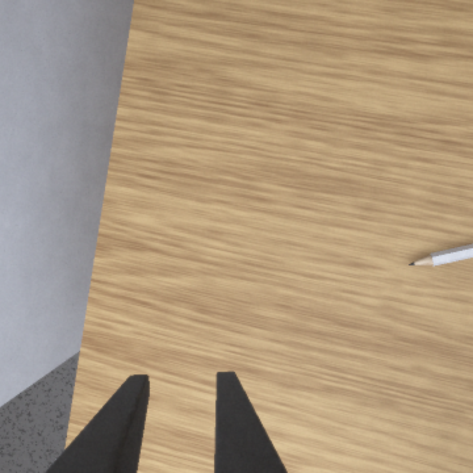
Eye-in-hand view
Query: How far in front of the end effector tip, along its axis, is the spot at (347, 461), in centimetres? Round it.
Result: Around 21 centimetres
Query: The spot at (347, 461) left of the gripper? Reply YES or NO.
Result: NO
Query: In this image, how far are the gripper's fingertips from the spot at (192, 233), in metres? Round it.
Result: Around 0.27 metres
